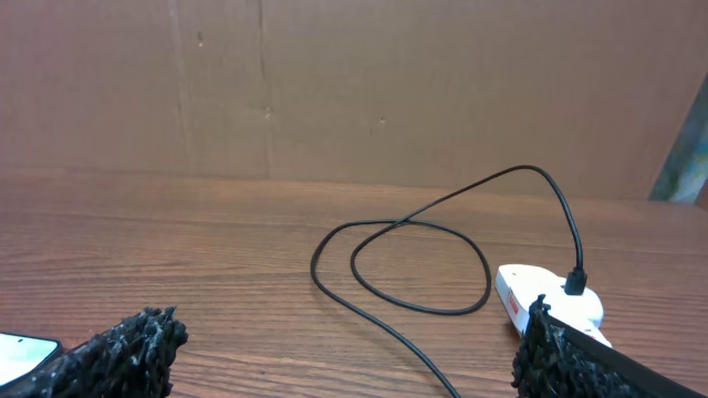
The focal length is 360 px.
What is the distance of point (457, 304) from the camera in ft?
1.21

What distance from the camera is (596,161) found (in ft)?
1.97

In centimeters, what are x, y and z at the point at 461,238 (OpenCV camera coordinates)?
(15.0, 5.6, 48.5)

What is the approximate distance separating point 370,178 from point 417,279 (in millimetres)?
267

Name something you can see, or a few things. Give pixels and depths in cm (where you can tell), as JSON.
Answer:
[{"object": "strip", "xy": [548, 296]}, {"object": "phone", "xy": [23, 352], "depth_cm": 28.9}]

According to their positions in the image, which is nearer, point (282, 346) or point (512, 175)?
point (282, 346)

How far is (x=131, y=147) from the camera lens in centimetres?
64.2

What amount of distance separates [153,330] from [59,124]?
739 mm

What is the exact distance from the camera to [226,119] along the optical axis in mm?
610

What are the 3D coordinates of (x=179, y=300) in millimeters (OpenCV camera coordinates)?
(-173, 104, 361)

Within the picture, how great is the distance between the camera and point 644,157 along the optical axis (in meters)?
0.59

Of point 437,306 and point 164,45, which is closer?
point 437,306

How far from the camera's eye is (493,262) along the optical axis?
0.44 m

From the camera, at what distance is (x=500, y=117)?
1.900 feet

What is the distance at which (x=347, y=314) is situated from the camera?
352 millimetres

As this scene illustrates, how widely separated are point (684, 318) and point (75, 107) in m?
0.90

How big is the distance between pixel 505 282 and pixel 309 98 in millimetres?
402

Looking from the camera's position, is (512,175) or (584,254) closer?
(584,254)
